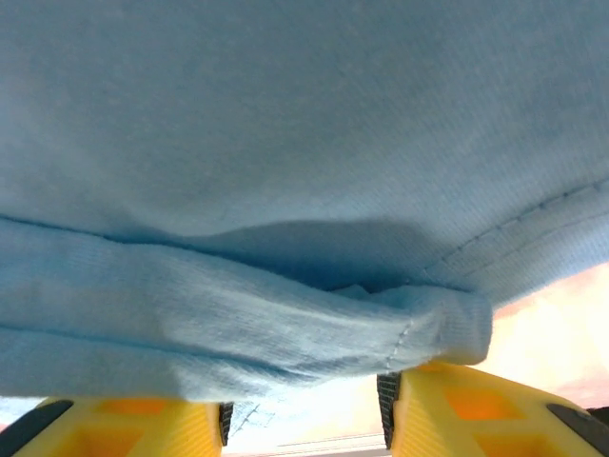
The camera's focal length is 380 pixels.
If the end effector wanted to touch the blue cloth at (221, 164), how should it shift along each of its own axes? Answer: 0.6 inches to the left; 2.1 inches up; 0.4 inches back
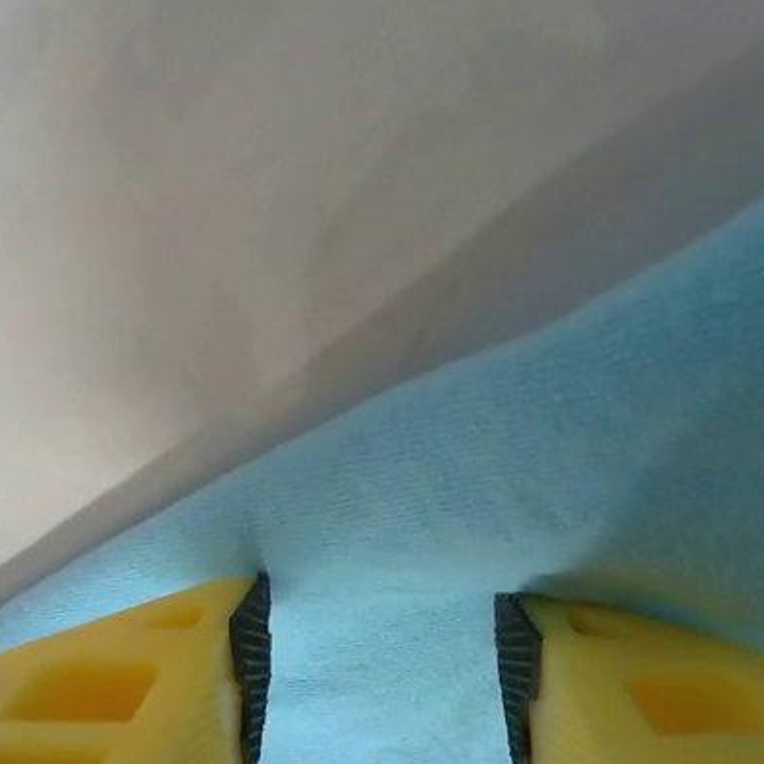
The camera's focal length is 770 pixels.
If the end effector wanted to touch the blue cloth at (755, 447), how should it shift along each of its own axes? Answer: 1.3 inches to the right; 1.3 inches up; 0.4 inches back
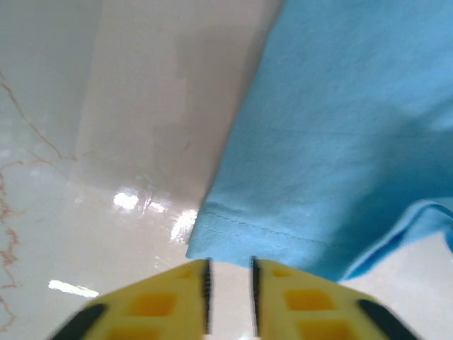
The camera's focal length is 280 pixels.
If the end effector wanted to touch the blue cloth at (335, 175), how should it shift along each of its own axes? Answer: 1.7 inches to the right; 0.8 inches up; 1.2 inches forward
